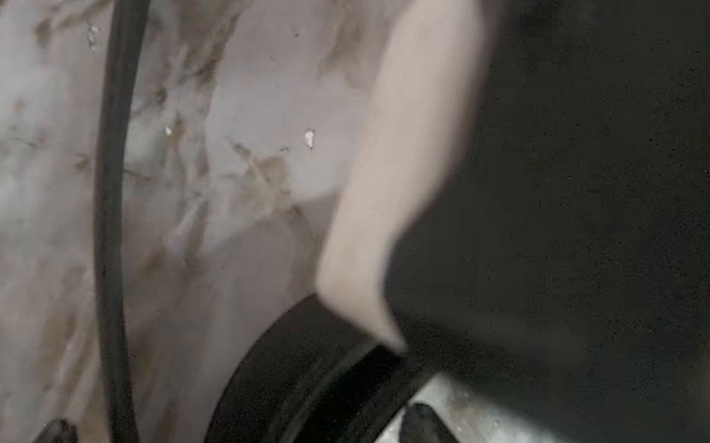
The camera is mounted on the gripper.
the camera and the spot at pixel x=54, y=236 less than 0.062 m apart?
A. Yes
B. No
B
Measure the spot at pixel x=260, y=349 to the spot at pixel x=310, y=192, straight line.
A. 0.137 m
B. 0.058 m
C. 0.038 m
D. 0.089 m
C
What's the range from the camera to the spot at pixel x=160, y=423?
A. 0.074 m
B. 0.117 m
B
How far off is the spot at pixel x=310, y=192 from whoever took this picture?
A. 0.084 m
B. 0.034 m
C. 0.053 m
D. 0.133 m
D
